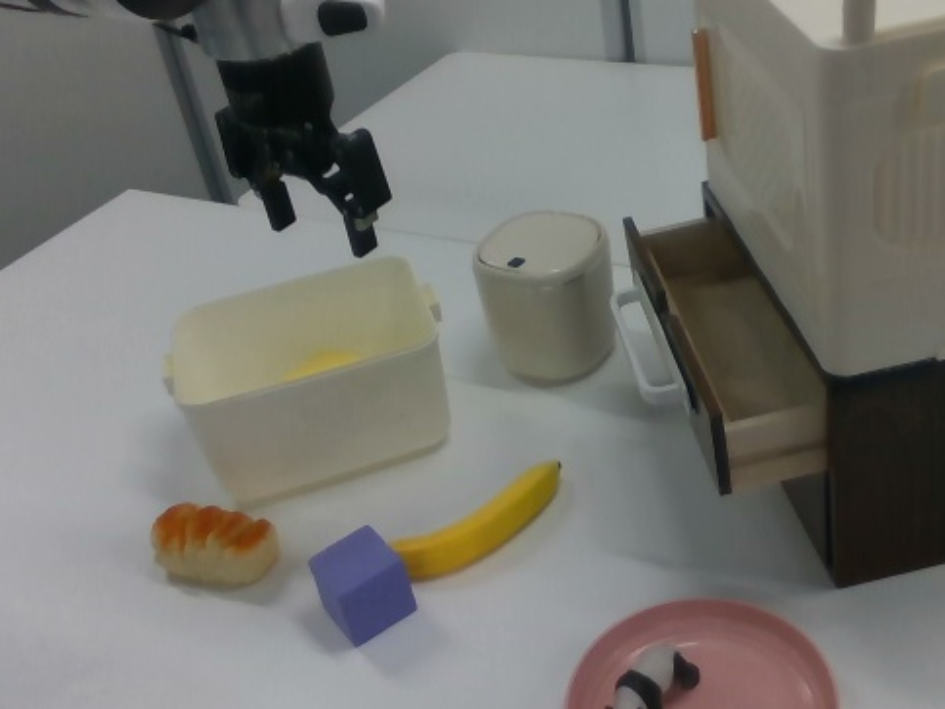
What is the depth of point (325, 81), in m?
0.857
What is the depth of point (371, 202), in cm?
87.3
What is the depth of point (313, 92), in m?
0.846
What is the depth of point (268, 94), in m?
0.831
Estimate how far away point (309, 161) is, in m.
0.875
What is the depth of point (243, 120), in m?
0.850
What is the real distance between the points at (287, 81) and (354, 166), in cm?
7.4
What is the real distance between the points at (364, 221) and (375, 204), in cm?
2.6
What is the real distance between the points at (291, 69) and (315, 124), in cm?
4.5
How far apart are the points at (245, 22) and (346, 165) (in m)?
0.119
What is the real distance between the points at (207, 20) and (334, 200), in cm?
15.6
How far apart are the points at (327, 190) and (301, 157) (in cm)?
3.0
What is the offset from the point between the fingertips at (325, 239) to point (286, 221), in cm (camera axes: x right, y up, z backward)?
-3.6, 1.6, -2.0
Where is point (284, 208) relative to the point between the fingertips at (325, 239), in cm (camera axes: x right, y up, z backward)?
-3.6, 2.6, -1.5
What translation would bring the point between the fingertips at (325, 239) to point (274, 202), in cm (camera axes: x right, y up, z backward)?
-4.2, 3.0, -0.5
